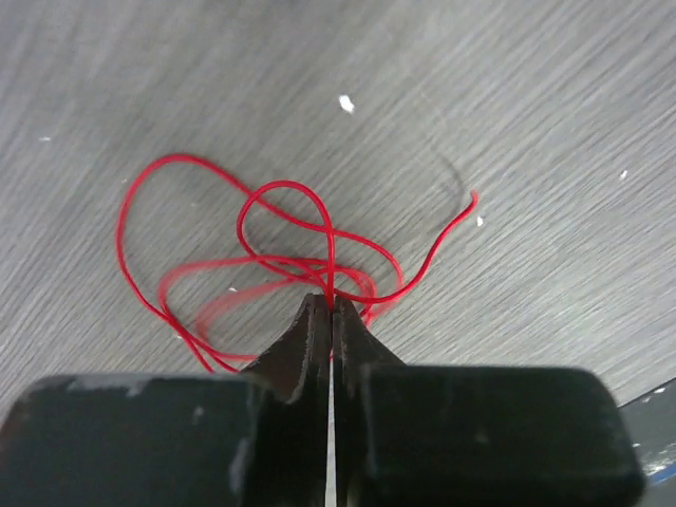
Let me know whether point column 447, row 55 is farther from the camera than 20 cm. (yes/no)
No
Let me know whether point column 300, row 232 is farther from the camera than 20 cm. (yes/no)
No
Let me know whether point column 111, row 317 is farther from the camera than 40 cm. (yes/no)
No
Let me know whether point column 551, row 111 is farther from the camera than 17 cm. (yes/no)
No
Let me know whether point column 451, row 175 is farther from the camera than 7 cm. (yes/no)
Yes
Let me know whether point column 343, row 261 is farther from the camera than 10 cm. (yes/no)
Yes
